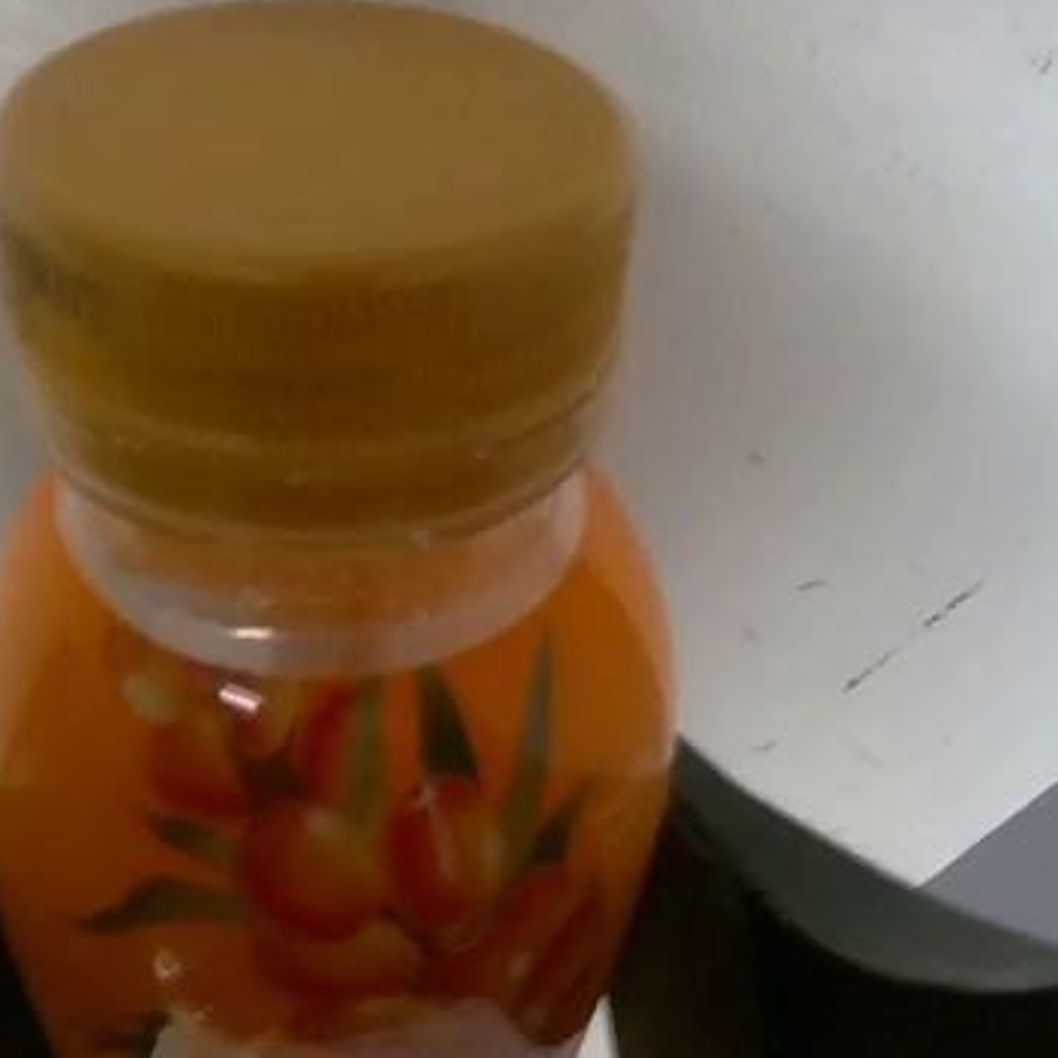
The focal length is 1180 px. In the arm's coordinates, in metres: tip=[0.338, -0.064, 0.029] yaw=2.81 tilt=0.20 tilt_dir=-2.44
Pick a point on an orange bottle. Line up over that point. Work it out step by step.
Orange bottle: at (316, 585)
Where the gripper would land: (355, 703)
Offset right in the image ≈ -0.005 m
Offset up in the image ≈ 0.057 m
Image right, in the arm's axes = (cos(yaw), sin(yaw)) = (cos(2.81), sin(2.81)) = (-0.946, 0.326)
Image up, in the arm's axes = (-sin(yaw), cos(yaw)) = (-0.326, -0.946)
Move = offset right × image right + offset up × image up = -0.005 × (-0.946, 0.326) + 0.057 × (-0.326, -0.946) = (-0.014, -0.056) m
Target = tip + move = (0.338, -0.064) + (-0.014, -0.056) = (0.324, -0.120) m
Distance to move = √((-0.014)² + (-0.056)²) = 0.058 m
Lined up already (within 0.02 m)? 0.058 ≥ 0.02, so no
